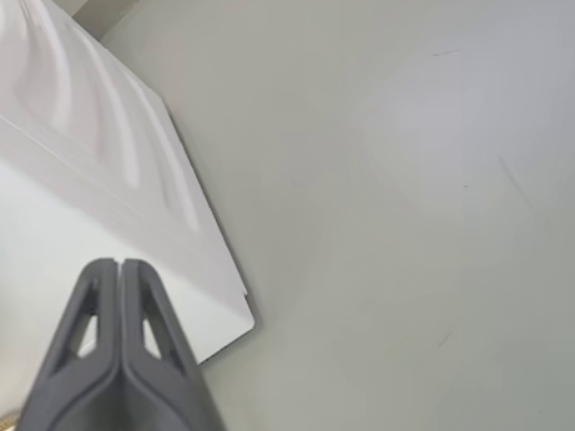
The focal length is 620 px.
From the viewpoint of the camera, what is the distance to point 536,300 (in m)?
0.45

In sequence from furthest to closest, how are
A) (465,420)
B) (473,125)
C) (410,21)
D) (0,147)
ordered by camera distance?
1. (410,21)
2. (473,125)
3. (465,420)
4. (0,147)

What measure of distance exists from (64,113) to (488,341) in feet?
1.10

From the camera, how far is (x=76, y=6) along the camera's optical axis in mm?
932

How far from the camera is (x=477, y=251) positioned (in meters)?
0.49

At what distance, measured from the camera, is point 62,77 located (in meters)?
0.51

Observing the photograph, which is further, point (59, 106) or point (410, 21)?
point (410, 21)

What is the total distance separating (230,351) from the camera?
1.858 ft

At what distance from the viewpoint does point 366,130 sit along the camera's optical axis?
0.60m

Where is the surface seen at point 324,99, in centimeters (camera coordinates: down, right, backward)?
(-11.8, 3.6, -65.1)

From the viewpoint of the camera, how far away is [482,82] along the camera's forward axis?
0.56 m

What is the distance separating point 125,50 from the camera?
93.3 centimetres

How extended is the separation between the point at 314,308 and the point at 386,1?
0.33 metres

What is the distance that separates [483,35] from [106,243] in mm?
373

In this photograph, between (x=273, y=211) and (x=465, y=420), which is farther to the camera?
(x=273, y=211)

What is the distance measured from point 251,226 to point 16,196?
0.30 m

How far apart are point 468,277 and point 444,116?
0.15 m

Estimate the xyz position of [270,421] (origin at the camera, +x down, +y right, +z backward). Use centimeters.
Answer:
(16.3, -1.5, -51.0)

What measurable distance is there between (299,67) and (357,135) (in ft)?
0.44

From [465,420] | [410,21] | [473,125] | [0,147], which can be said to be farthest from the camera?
[410,21]

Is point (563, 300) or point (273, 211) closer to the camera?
point (563, 300)

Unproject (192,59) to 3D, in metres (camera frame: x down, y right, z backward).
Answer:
(-0.210, -0.122, -0.815)

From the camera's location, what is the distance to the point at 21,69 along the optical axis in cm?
44.2
